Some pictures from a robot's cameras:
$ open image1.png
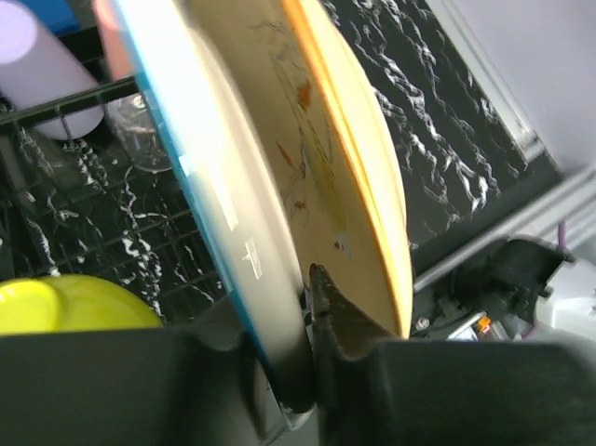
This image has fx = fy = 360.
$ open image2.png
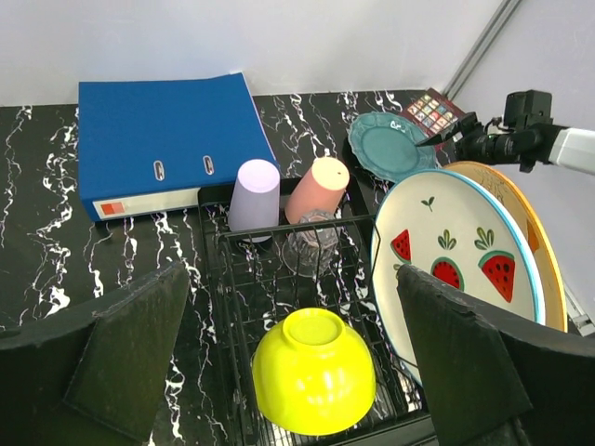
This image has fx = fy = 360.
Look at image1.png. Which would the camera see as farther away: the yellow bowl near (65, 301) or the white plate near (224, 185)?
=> the yellow bowl
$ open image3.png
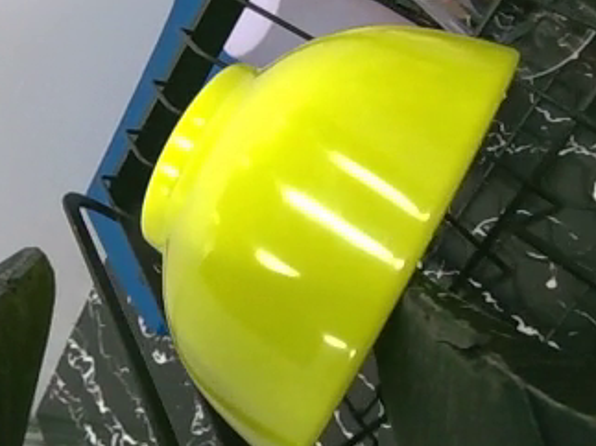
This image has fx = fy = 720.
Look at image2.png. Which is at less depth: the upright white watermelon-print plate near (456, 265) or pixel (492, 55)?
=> the upright white watermelon-print plate near (456, 265)
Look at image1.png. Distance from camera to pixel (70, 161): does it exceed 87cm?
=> no
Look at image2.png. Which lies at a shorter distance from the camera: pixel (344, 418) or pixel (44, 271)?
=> pixel (344, 418)
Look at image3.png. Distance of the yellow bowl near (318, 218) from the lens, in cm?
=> about 12.2cm
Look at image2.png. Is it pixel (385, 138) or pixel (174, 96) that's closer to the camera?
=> pixel (174, 96)
